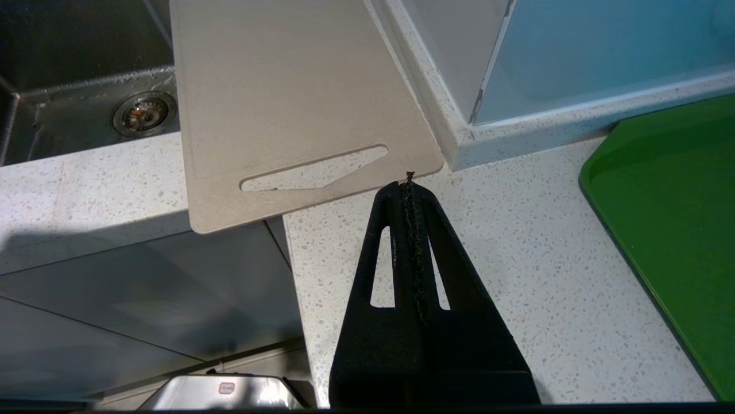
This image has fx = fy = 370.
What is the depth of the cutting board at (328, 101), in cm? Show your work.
Real size ≈ 25.5 cm
Edge pixels: (180, 117), (413, 93)
Size in pixels = √((413 − 180)² + (117 − 93)²) = 234 px
Depth = focal length × real size ÷ size in pixels = 370 × 25.5 ÷ 234 = 40.3 cm
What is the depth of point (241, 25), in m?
0.46
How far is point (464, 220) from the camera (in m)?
0.34
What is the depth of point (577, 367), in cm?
27.7
